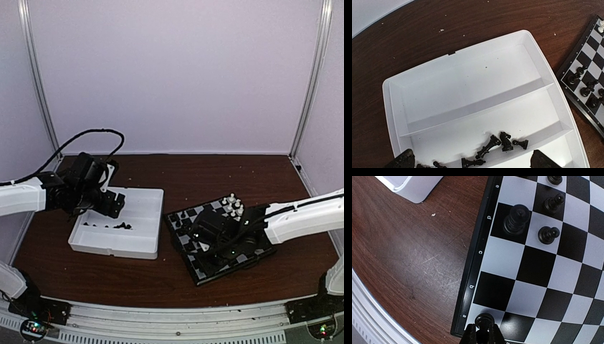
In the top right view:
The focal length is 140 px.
In 3D, how far are the fingertips from the white tray at (472, 81)?
Options: 3.5 in | 1.8 in | 6.6 in
6.6 in
